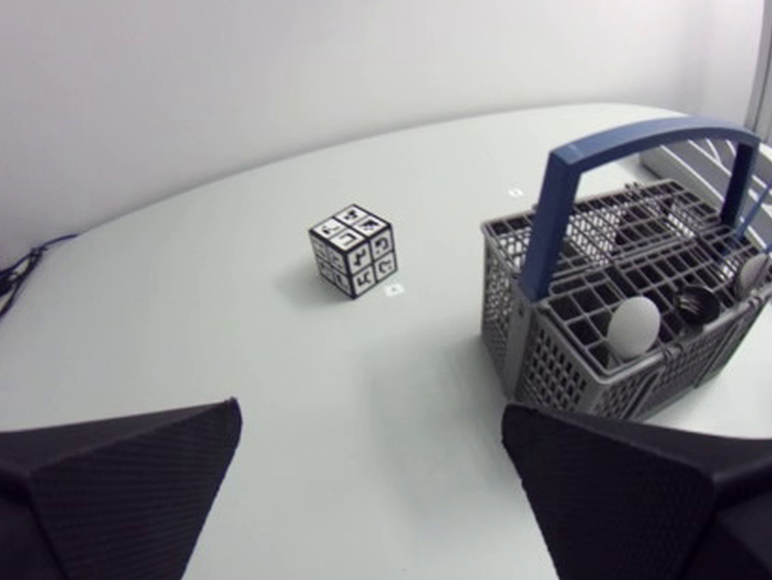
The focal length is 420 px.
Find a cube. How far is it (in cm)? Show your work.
Position in the image: (357, 251)
Edge pixels: (333, 213), (376, 286)
Size in pixels = √((376 - 333)² + (286 - 213)²) = 85 px
True size ≈ 8.6 cm
Depth = focal length × true size / size in pixels = 420 × 8.6 / 85 = 42.5 cm
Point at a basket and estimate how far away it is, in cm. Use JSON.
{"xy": [554, 352], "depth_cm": 23.3}
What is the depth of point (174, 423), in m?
0.072
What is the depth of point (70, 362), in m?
0.421
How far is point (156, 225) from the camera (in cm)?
60.4
